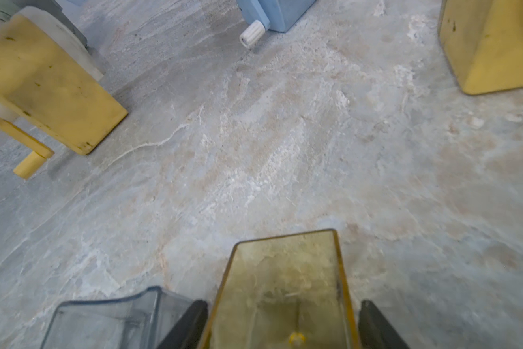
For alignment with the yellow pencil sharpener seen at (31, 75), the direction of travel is left.
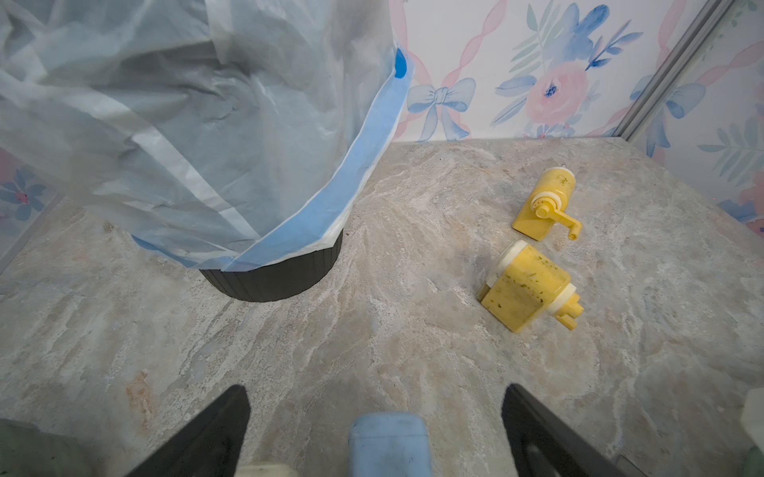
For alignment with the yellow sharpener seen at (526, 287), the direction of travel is right.
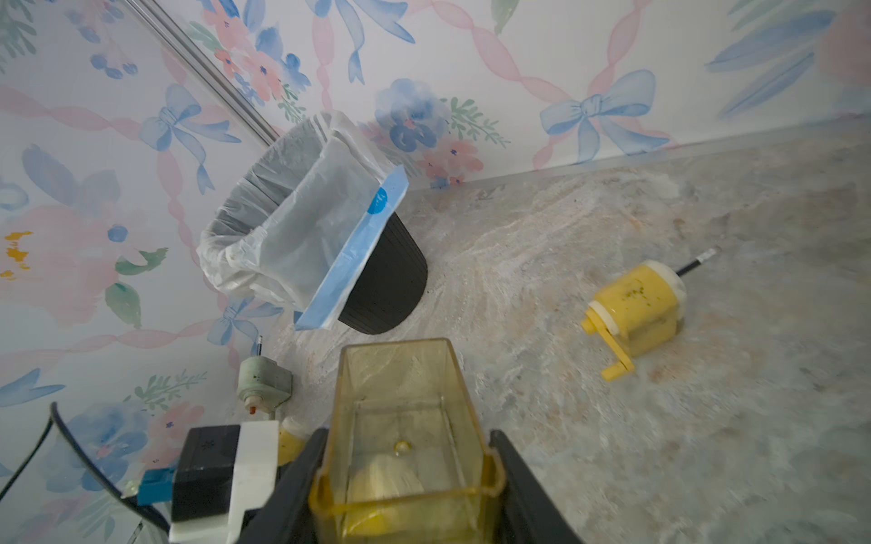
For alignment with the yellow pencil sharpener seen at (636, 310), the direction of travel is right.
